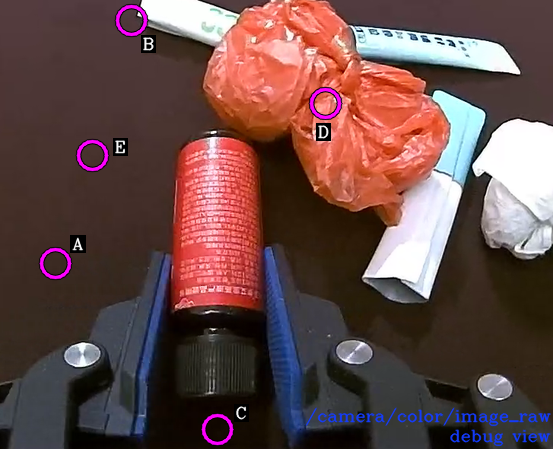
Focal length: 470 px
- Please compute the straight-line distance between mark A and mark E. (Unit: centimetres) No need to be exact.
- 4 centimetres.
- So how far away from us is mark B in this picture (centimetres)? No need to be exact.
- 19 centimetres.
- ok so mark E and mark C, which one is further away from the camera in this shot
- Mark E.
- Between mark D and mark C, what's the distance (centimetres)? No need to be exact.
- 9 centimetres.
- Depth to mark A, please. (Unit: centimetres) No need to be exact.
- 13 centimetres.
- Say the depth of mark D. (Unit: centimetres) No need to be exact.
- 13 centimetres.
